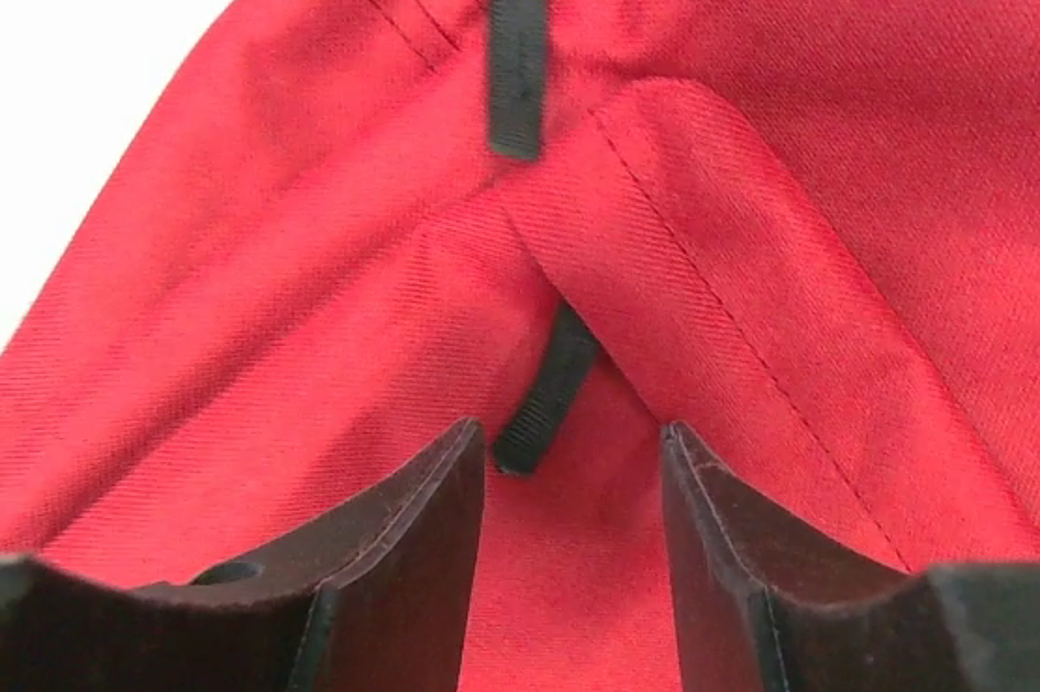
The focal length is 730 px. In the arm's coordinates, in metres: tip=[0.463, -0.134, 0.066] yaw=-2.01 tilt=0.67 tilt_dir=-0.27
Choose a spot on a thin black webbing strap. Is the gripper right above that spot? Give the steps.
Thin black webbing strap: pixel (567, 361)
Spot straight below the gripper: (589, 408)
Gap right in the image ≈ -0.003 m
Gap up in the image ≈ 0.014 m
Image right, in the arm's axes = (cos(yaw), sin(yaw)) = (cos(-2.01), sin(-2.01)) = (-0.425, -0.905)
Image up, in the arm's axes = (-sin(yaw), cos(yaw)) = (0.905, -0.425)
Move = gap right * image right + gap up * image up = -0.003 * (-0.425, -0.905) + 0.014 * (0.905, -0.425) = (0.014, -0.003) m
Goal = tip + move = (0.463, -0.134) + (0.014, -0.003) = (0.477, -0.137) m
Distance to move = sqrt(0.014^2 + (-0.003)^2) = 0.014 m
Lined up (within 0.02 m)? 0.014 < 0.02, so yes
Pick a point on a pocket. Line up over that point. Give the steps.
Pocket: pixel (663, 217)
Spot straight below the gripper: (589, 408)
Gap right in the image ≈ 0.018 m
Gap up in the image ≈ 0.045 m
Image right, in the arm's axes = (cos(yaw), sin(yaw)) = (cos(-2.01), sin(-2.01)) = (-0.425, -0.905)
Image up, in the arm's axes = (-sin(yaw), cos(yaw)) = (0.905, -0.425)
Move = gap right * image right + gap up * image up = 0.018 * (-0.425, -0.905) + 0.045 * (0.905, -0.425) = (0.033, -0.035) m
Goal = tip + move = (0.463, -0.134) + (0.033, -0.035) = (0.496, -0.169) m
Distance to move = sqrt(0.033^2 + (-0.035)^2) = 0.048 m
Lined up to begin with (within 0.02 m)? 0.048 >= 0.02, so no
